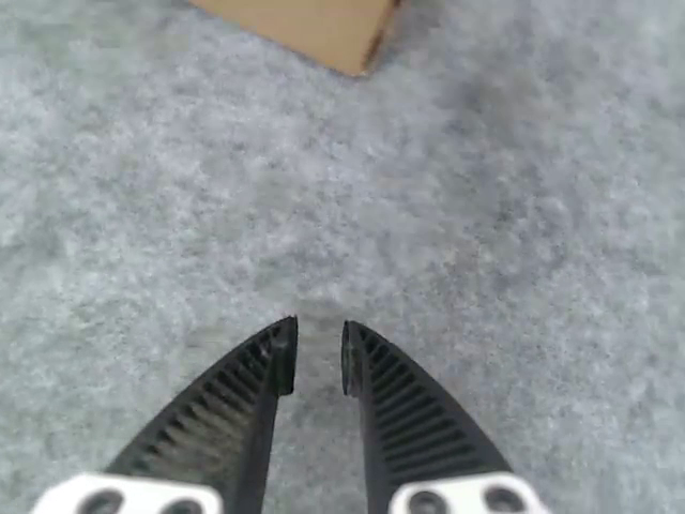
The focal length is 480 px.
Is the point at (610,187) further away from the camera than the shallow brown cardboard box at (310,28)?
Yes.
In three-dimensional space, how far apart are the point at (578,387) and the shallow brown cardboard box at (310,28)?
5.1 inches.
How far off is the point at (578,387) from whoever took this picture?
5.8 inches.
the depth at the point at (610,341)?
5.9 inches.
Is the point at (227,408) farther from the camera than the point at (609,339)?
No.
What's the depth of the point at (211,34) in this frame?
5.5 inches.
